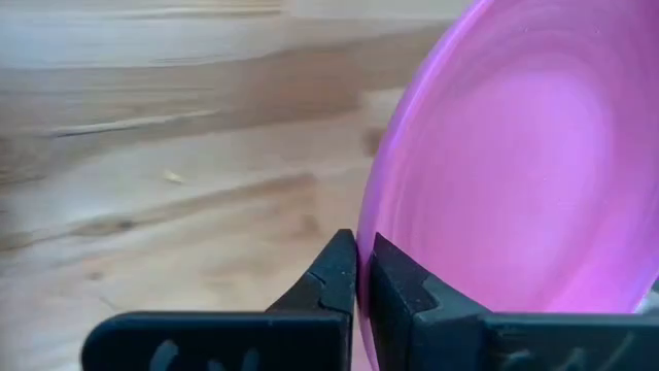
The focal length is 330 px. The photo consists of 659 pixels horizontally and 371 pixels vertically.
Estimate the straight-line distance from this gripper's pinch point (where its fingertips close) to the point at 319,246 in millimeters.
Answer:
142

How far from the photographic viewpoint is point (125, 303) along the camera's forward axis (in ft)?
0.635

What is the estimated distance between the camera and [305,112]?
0.218 meters

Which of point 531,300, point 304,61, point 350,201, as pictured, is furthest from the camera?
point 350,201

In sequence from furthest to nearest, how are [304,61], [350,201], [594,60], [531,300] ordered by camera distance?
[350,201] > [304,61] > [531,300] > [594,60]

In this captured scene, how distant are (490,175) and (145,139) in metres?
0.172

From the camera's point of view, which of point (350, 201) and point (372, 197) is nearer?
point (372, 197)

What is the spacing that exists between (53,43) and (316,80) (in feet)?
0.443

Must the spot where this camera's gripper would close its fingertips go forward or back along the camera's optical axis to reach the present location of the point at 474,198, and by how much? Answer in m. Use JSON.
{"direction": "forward", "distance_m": 0.022}

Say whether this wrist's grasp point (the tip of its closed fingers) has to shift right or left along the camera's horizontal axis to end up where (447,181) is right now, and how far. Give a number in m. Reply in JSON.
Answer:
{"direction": "right", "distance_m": 0.033}

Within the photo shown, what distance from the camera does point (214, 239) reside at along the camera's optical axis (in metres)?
0.210

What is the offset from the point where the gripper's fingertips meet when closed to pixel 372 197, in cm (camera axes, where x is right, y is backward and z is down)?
(0.1, 1.7, -1.7)

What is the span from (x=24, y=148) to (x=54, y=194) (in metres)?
0.024

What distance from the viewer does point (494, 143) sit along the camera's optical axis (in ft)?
0.419

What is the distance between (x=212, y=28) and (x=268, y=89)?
4.4cm

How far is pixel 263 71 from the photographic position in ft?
0.654

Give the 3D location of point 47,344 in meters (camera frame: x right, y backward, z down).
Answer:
(-0.155, -0.180, 0.085)

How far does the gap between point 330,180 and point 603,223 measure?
0.158m

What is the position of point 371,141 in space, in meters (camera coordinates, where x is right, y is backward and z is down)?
(0.029, -0.248, -0.035)

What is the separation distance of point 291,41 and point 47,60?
0.122m

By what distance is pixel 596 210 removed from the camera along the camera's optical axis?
0.532 feet

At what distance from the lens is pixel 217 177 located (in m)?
0.202

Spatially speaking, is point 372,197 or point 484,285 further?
point 484,285

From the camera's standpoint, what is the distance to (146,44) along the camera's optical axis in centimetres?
16.9

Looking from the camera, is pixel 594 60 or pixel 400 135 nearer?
pixel 400 135

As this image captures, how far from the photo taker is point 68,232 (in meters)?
0.172

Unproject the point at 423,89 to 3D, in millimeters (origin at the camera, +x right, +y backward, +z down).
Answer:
(25, -90, -27)
